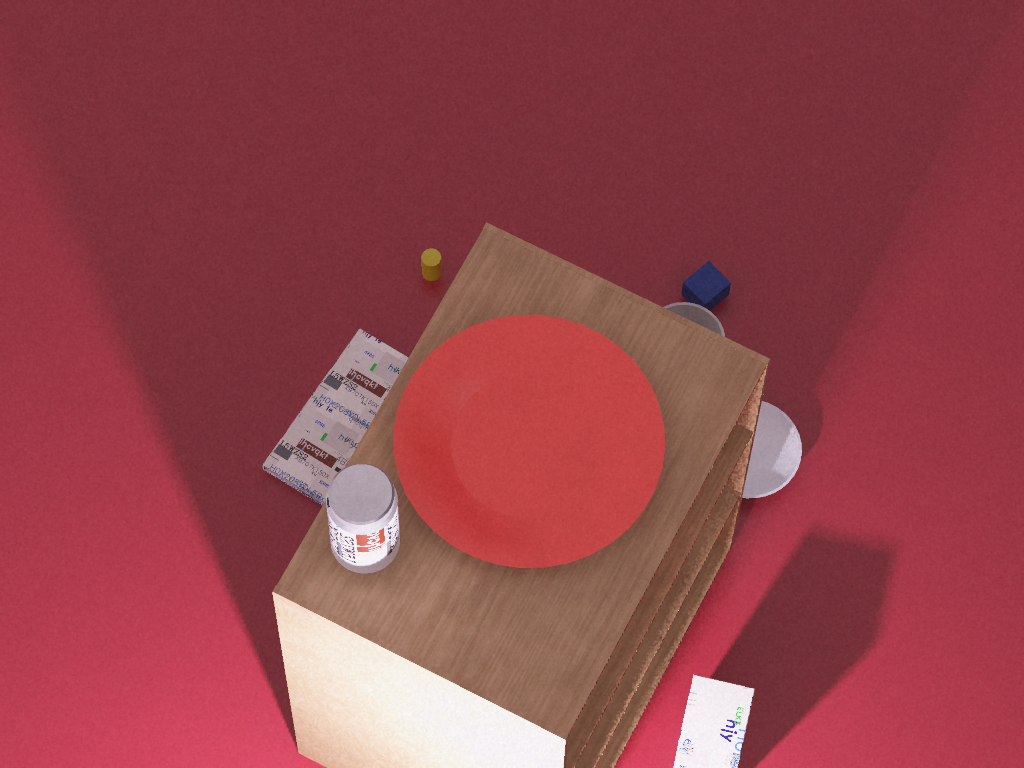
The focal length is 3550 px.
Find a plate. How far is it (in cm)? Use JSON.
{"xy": [529, 441], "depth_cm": 322.2}
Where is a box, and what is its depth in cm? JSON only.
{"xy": [713, 724], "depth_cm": 352.3}
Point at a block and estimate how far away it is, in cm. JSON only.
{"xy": [706, 287], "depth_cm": 381.3}
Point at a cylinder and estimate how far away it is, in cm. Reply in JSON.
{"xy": [431, 264], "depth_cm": 381.2}
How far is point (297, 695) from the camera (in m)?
3.446
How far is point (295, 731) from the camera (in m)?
3.575
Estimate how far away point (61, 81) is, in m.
3.935
